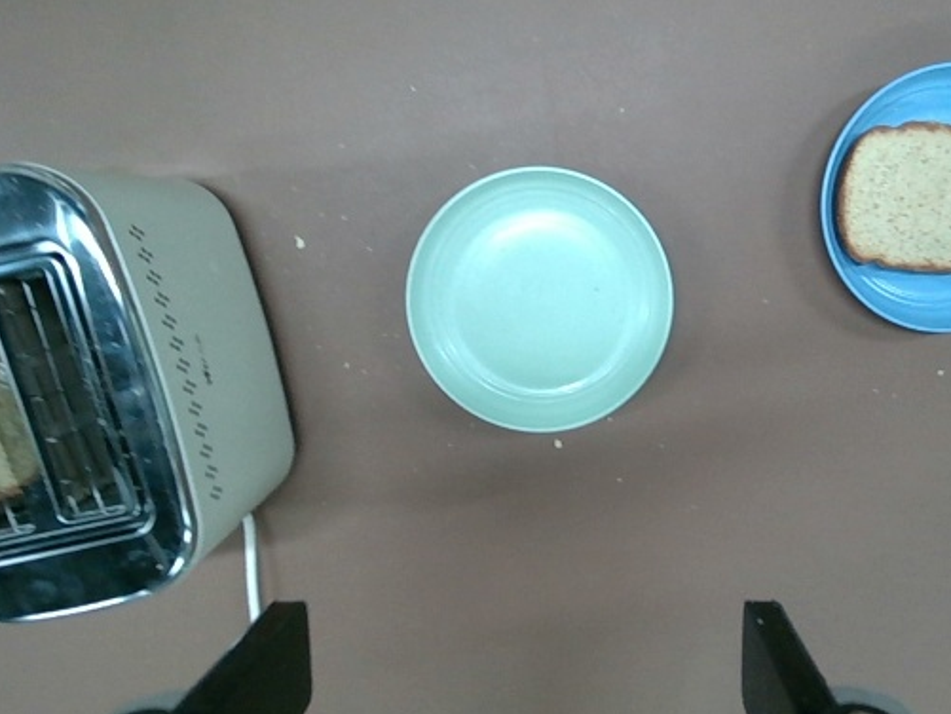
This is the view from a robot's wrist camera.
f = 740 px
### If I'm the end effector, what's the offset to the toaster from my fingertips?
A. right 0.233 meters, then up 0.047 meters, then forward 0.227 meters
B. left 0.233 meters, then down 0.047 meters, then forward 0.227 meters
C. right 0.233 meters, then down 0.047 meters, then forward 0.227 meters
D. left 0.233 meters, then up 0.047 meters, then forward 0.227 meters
D. left 0.233 meters, then up 0.047 meters, then forward 0.227 meters

